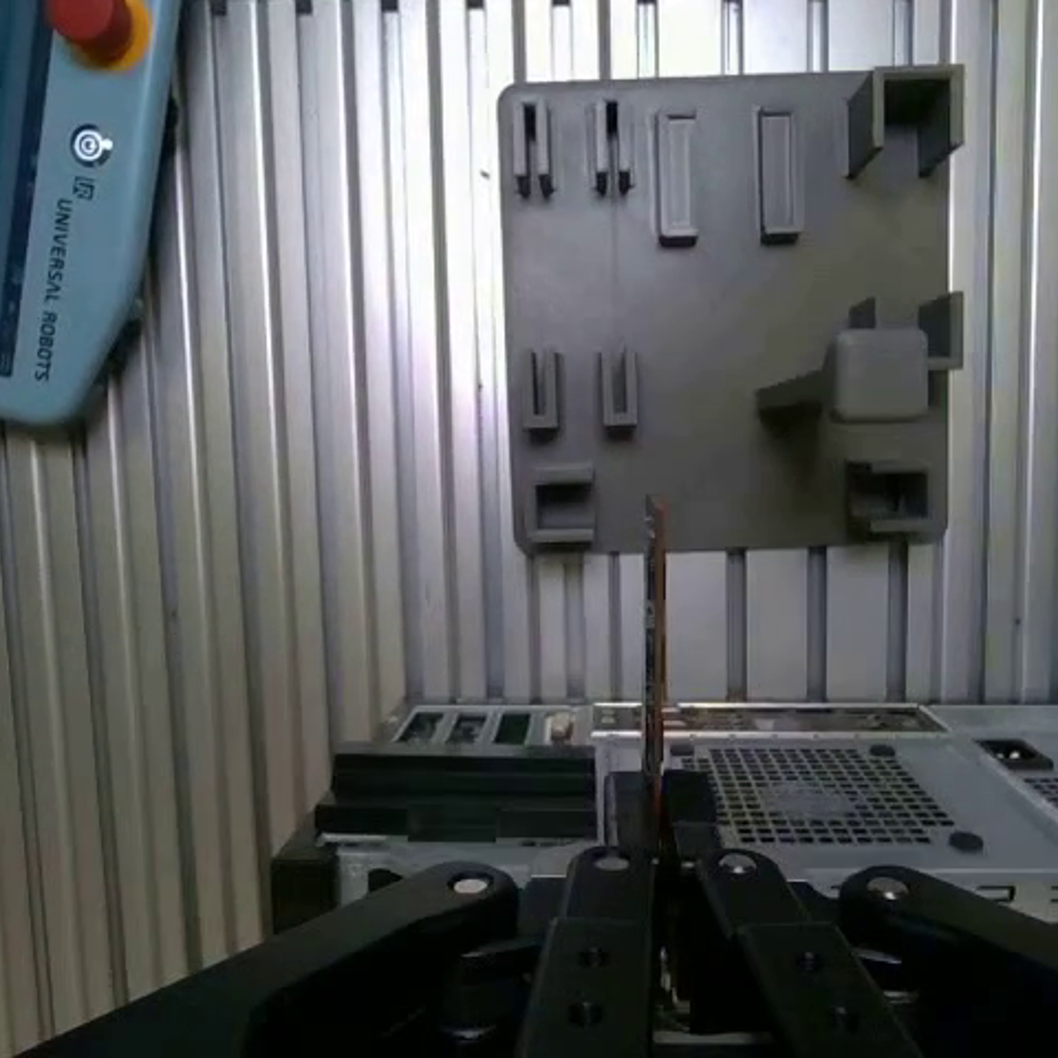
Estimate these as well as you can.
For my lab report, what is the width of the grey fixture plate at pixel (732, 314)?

That'd be about 7.9 inches.

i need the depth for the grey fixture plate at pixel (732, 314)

Depth: 15.9 inches.

